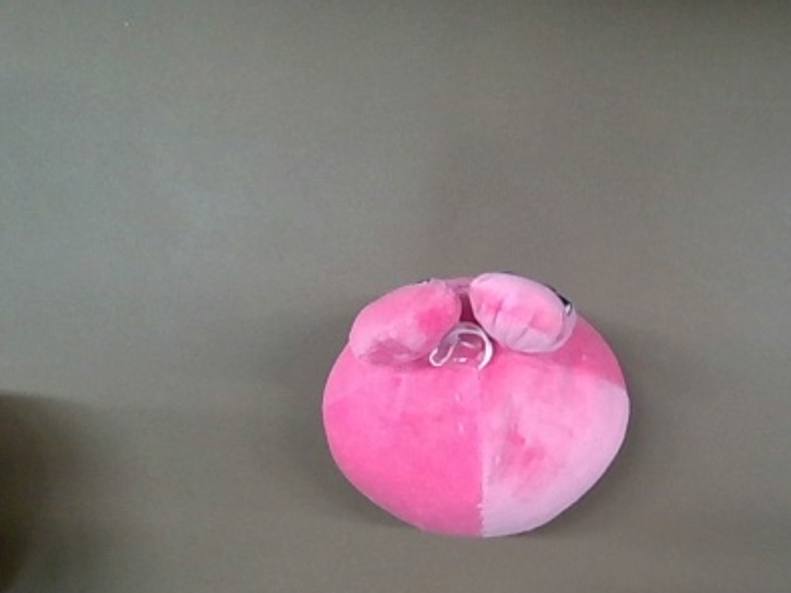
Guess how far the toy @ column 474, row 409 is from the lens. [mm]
Roughly 419 mm from the viewpoint.

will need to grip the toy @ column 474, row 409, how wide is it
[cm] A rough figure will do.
19 cm wide.

